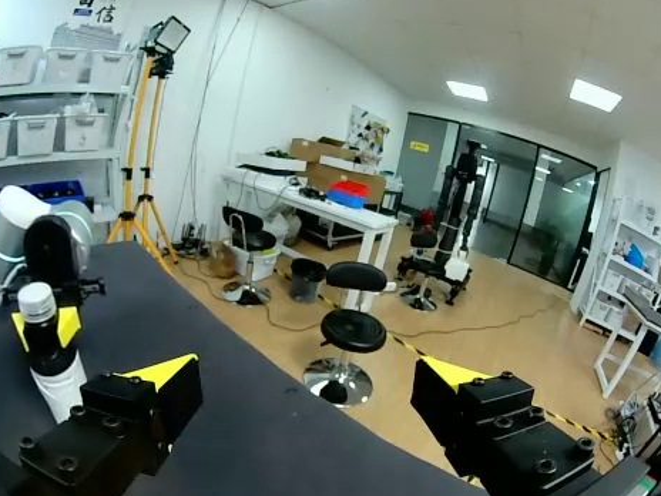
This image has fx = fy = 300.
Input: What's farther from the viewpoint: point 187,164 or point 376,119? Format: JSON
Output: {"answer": "point 376,119"}
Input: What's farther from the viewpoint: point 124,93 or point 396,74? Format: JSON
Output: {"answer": "point 396,74"}
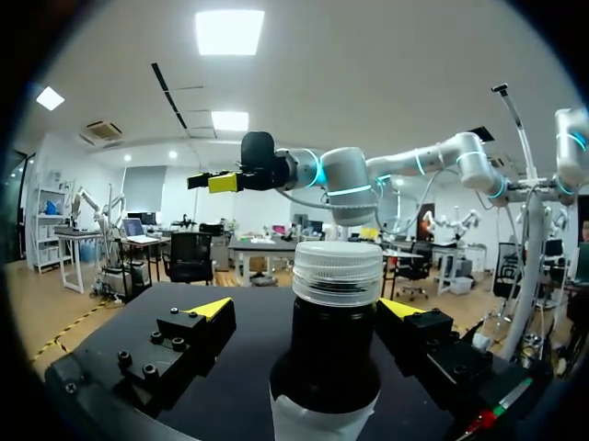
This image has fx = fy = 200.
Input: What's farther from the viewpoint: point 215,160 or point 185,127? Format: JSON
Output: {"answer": "point 215,160"}
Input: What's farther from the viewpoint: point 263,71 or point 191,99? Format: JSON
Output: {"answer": "point 191,99"}
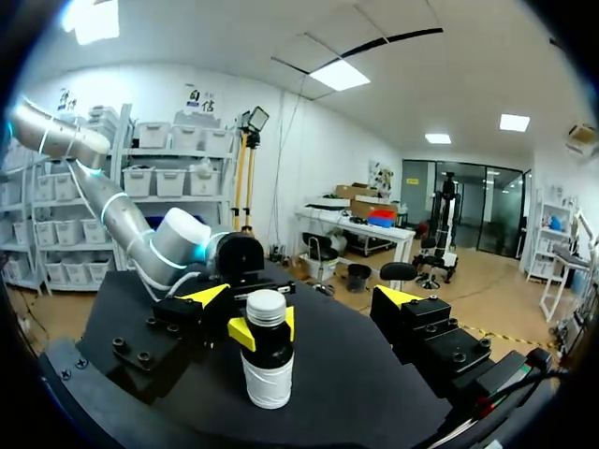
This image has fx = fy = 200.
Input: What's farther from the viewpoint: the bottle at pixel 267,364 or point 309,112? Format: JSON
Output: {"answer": "point 309,112"}
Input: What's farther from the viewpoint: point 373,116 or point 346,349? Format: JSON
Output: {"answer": "point 373,116"}
